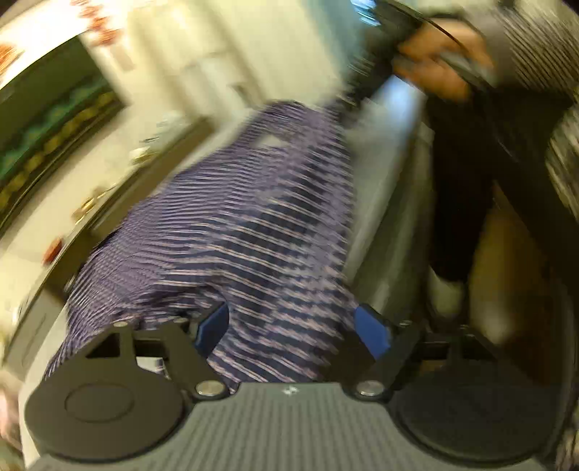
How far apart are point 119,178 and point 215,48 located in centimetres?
117.6

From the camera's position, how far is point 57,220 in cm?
133.8

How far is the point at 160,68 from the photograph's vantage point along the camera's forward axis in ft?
5.413

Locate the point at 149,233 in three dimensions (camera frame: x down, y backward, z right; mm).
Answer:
(-29, -449, -256)

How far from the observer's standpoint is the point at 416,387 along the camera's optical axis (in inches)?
2.40

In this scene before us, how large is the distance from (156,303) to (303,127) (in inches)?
14.64

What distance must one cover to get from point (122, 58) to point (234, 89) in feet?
3.203

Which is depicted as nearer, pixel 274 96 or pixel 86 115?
pixel 86 115

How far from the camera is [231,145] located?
1.875ft

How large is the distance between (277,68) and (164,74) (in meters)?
0.921

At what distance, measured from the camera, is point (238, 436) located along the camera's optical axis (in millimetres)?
50

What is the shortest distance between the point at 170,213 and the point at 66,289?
1.495 metres

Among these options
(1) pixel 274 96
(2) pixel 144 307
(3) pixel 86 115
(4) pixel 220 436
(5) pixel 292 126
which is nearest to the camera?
(4) pixel 220 436

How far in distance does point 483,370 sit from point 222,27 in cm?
234.1

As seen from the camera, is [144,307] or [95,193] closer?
[144,307]

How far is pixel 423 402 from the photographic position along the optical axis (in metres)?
0.056

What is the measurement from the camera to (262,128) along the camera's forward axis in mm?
563

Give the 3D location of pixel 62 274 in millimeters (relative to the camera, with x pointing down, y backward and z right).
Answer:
(151, -1272, -1444)

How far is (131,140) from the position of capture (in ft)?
5.390

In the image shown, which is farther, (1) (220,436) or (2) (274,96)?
(2) (274,96)

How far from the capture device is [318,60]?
1.519 metres

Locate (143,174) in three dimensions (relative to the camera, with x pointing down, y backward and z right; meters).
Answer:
(-0.473, -1.491, -0.927)

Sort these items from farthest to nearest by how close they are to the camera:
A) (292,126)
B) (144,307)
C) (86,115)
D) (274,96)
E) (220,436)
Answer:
(274,96)
(86,115)
(292,126)
(144,307)
(220,436)
